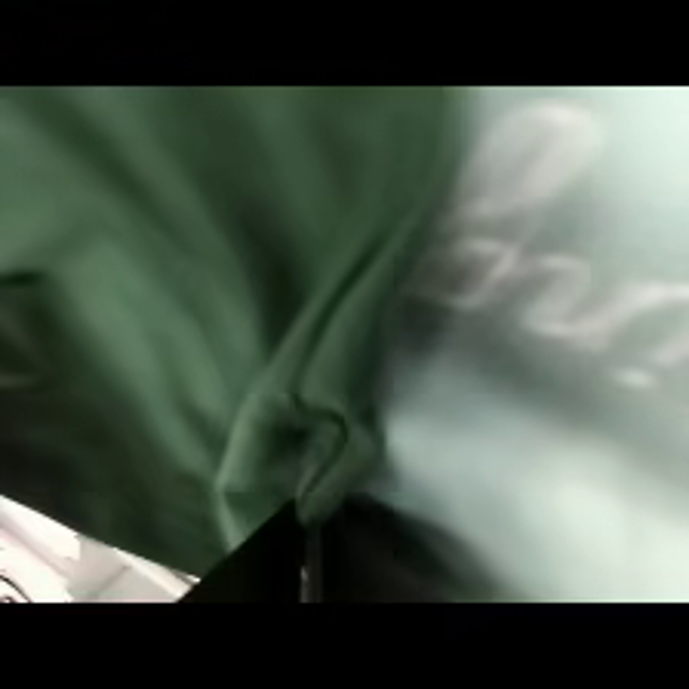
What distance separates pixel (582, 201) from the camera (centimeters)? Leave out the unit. 10.5
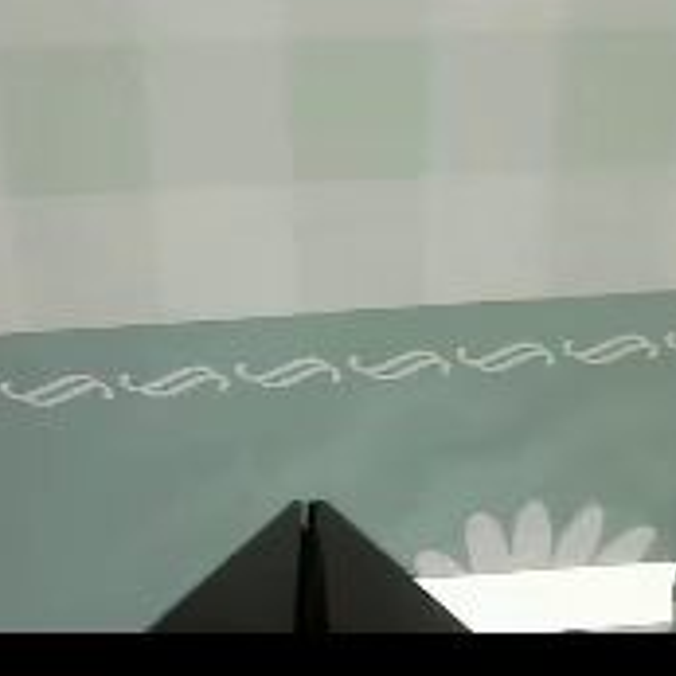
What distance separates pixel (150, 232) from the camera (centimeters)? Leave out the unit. 27.6
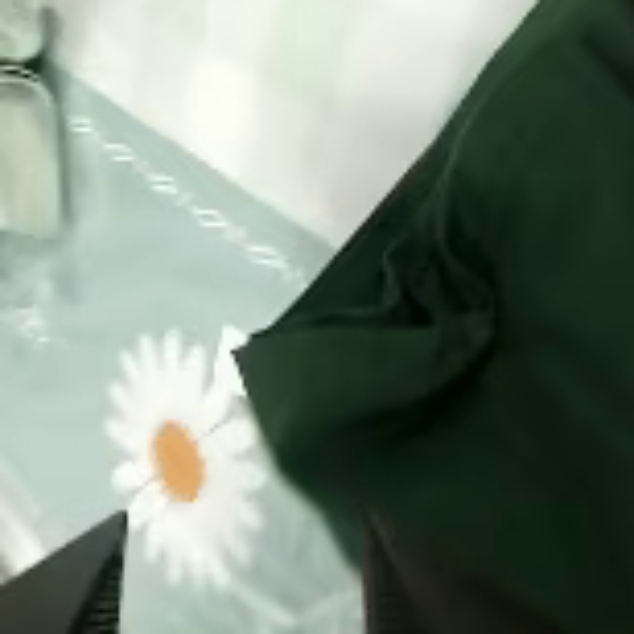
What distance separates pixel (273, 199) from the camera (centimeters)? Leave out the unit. 35.0
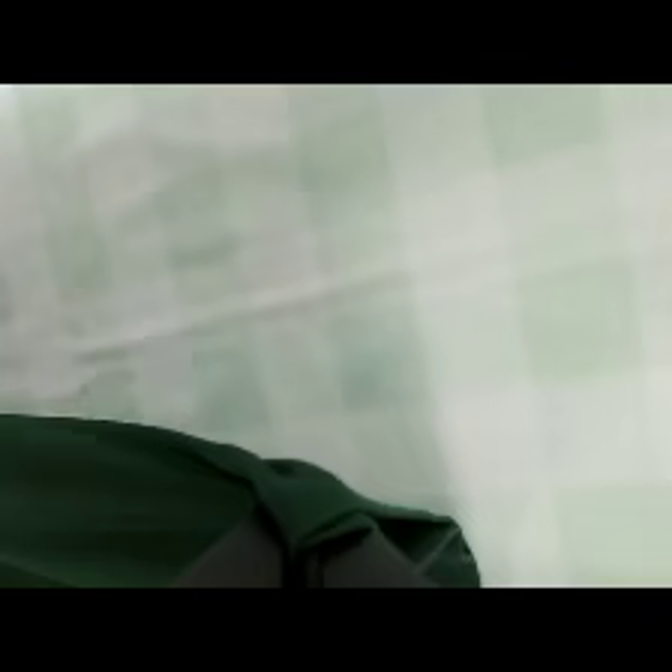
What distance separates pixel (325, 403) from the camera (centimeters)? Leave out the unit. 31.9
